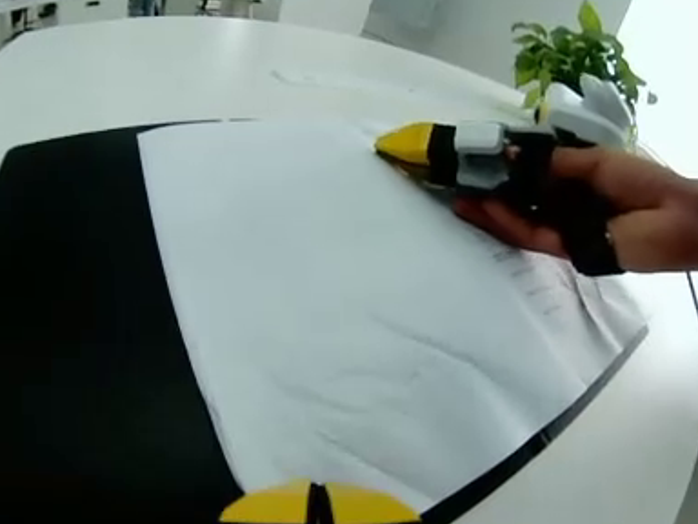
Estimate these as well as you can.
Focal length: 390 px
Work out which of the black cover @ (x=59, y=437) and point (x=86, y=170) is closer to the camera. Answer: The black cover @ (x=59, y=437) is closer to the camera.
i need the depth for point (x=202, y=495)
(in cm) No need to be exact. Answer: 10 centimeters.
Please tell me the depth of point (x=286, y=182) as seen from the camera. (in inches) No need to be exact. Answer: I'd say 10 inches.
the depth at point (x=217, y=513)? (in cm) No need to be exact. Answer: About 10 centimeters from the camera.
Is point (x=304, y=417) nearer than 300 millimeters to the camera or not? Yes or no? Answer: Yes
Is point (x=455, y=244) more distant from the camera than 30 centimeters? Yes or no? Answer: No
